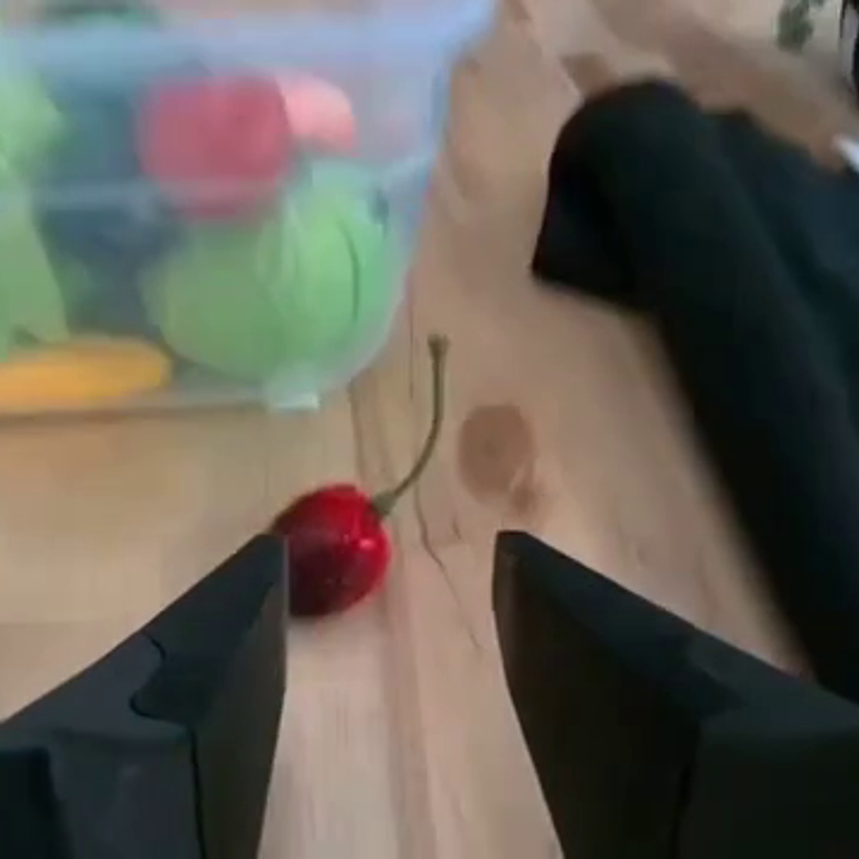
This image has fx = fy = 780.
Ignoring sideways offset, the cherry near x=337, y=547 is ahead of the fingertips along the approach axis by 1.9 cm.
